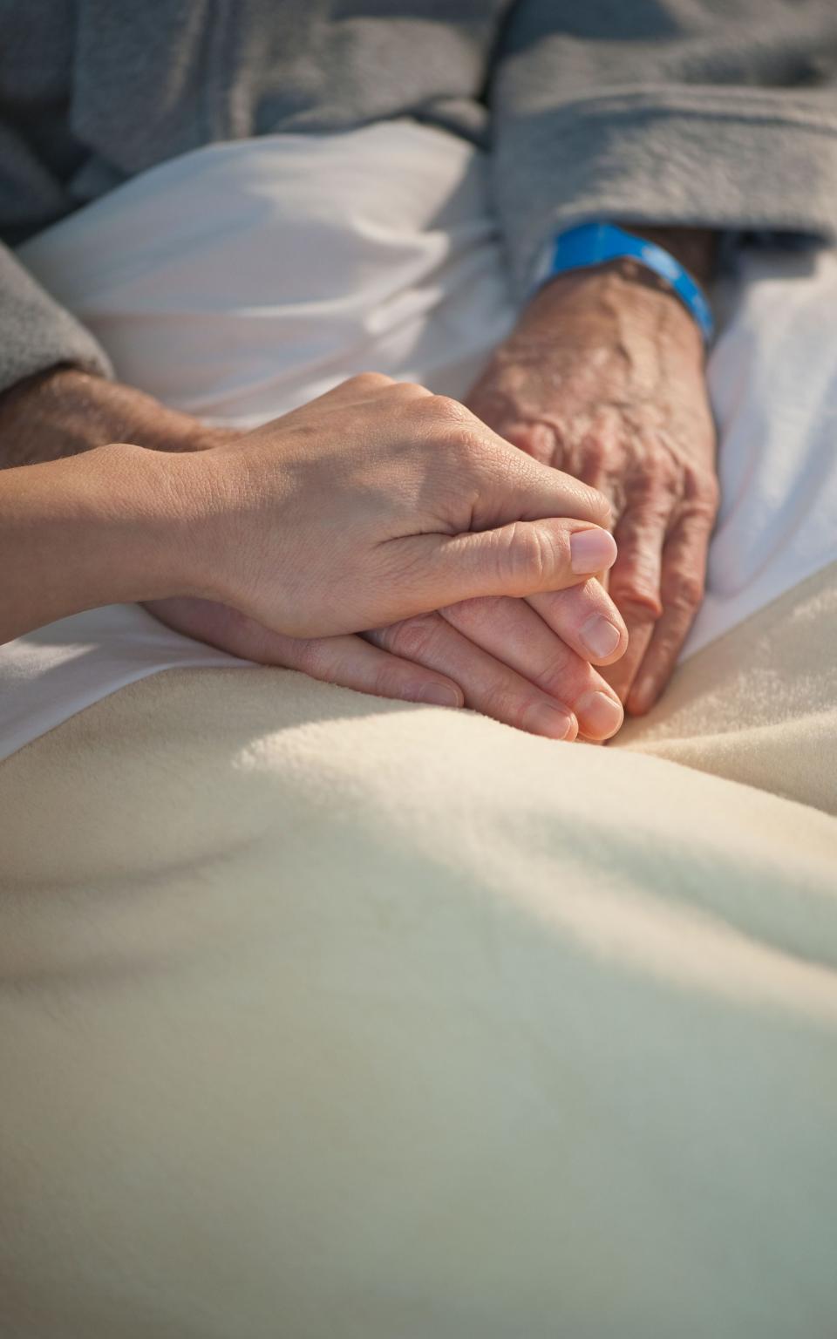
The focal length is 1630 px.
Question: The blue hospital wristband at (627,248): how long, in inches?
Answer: Approximately 2.5 inches.

